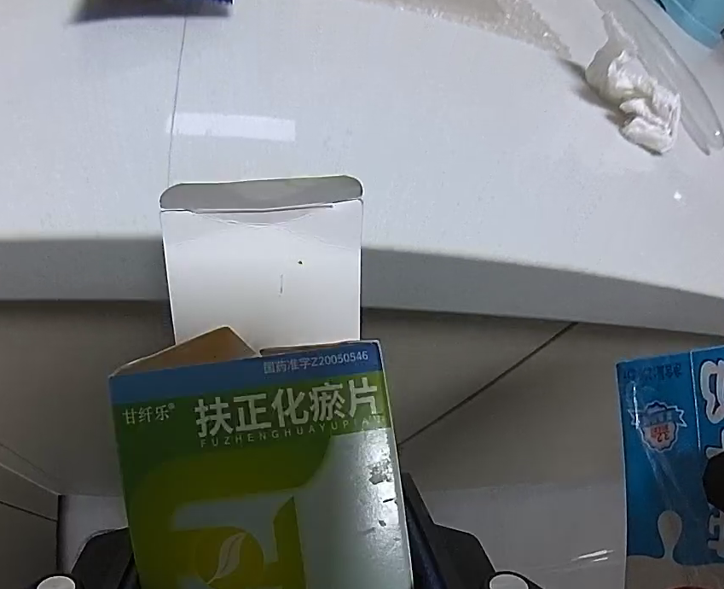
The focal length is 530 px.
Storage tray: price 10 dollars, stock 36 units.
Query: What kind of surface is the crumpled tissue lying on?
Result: A glossy white tabletop
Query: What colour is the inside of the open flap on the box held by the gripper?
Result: White
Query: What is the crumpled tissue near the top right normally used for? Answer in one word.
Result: Wiping
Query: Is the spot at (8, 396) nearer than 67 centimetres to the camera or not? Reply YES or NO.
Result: YES
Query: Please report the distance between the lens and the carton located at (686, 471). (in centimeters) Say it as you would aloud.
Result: Fifteen centimetres
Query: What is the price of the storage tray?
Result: The storage tray costs 10 dollars.
